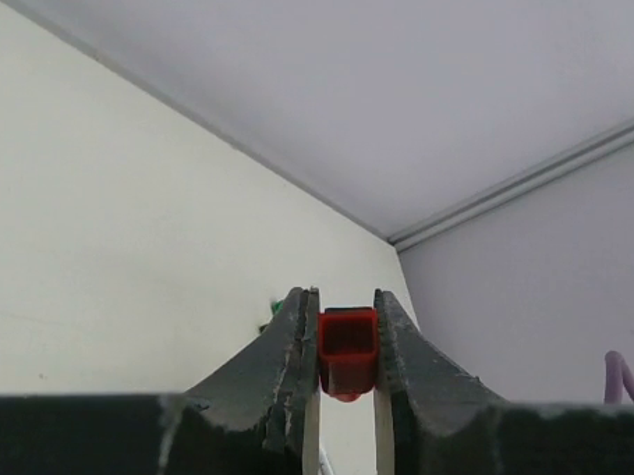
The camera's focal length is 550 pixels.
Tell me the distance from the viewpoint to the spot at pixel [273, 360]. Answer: It's roughly 9.5 cm from the lens.
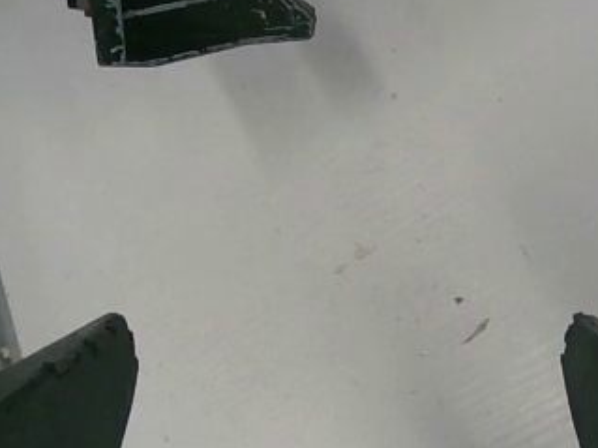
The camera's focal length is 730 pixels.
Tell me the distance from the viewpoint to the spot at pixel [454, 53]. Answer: It's roughly 36.1 cm from the lens.
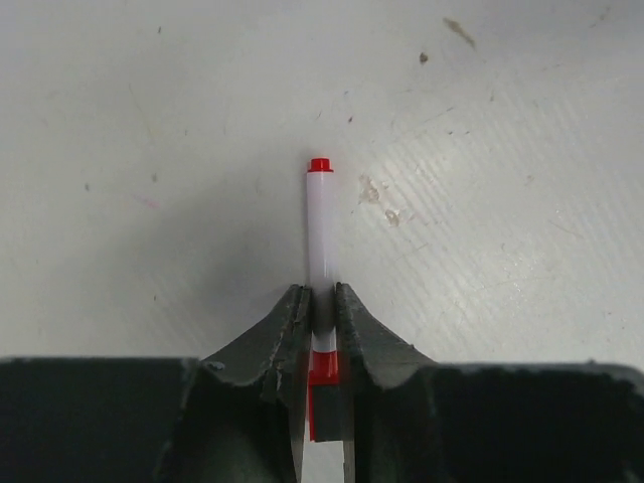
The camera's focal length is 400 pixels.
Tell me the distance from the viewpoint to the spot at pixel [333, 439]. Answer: It's roughly 14.7 cm from the lens.
